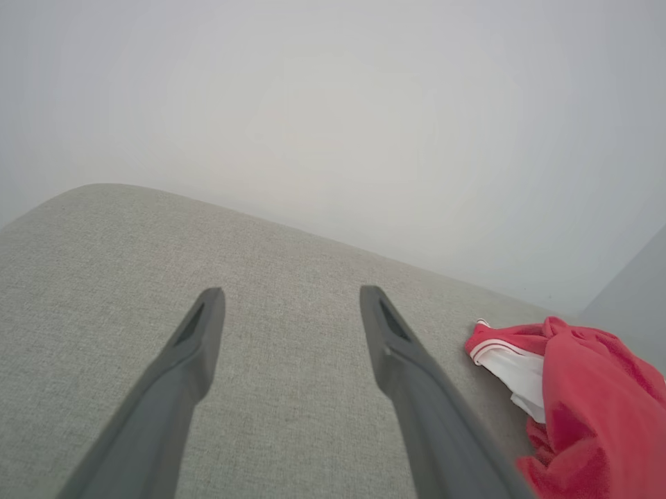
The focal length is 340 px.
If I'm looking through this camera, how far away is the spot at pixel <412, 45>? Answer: 50.0 cm
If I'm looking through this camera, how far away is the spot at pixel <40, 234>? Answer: 31.8 cm
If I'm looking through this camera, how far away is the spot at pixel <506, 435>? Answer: 29.4 cm
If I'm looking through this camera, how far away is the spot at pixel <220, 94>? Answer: 51.9 cm
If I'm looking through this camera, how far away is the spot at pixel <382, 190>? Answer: 62.3 cm
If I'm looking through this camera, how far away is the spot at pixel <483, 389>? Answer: 32.8 cm
